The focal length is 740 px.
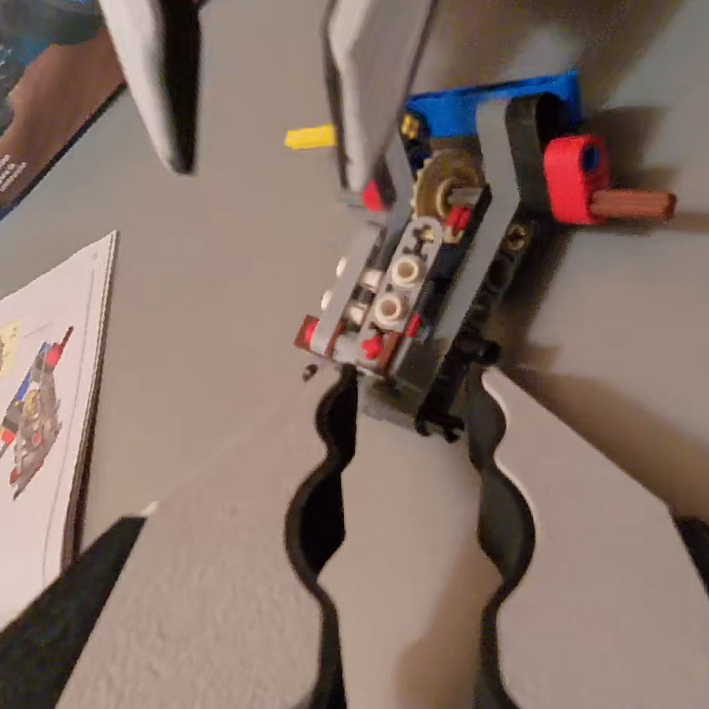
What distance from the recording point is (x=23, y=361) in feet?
0.983

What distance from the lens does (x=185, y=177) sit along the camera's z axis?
0.888ft

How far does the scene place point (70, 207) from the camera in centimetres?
32.2

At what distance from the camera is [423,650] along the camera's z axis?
143 millimetres

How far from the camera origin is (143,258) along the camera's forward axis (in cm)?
27.0

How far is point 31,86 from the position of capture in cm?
31.4

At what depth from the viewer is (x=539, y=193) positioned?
14.3cm

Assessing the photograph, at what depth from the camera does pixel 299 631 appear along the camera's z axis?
77 mm

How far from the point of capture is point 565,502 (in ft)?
0.312

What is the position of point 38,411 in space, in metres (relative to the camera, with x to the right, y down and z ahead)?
(-0.112, 0.024, 0.276)
